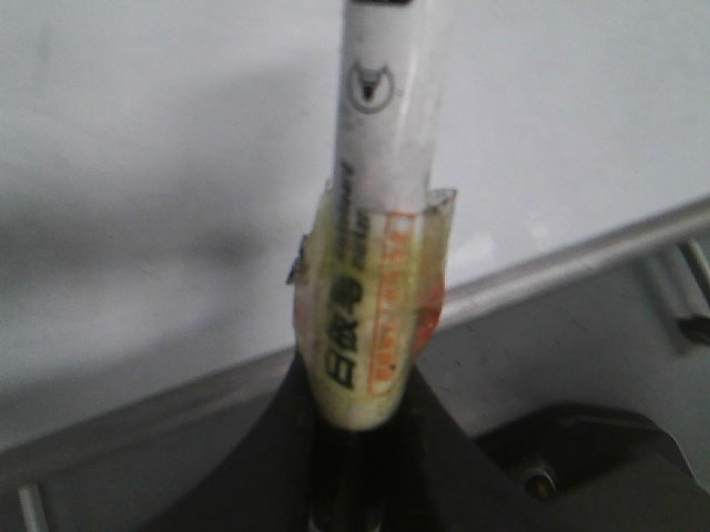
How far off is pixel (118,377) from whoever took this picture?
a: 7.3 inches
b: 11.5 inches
a
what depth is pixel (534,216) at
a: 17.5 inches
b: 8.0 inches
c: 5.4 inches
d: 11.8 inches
b
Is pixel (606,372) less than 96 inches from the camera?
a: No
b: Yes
b
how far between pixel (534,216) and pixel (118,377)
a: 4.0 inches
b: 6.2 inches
b
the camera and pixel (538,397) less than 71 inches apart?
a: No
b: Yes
b
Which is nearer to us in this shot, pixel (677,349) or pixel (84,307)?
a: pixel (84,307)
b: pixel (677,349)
a
